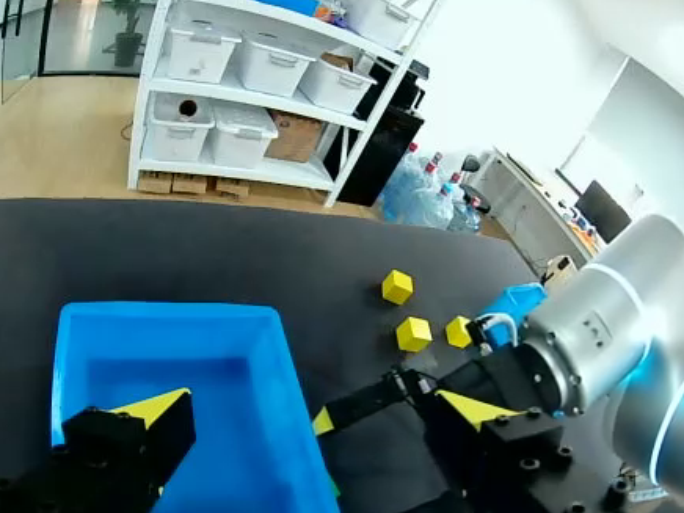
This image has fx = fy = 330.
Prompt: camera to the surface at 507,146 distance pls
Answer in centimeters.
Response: Approx. 278.9 centimeters.

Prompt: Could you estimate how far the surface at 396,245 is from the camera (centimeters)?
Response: Approx. 55.5 centimeters.

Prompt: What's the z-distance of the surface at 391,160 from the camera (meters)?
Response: Approx. 1.933 meters.

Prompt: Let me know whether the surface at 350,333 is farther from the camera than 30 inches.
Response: No.

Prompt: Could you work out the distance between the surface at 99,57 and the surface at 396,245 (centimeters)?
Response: Approx. 303.4 centimeters.

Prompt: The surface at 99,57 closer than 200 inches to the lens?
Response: Yes.

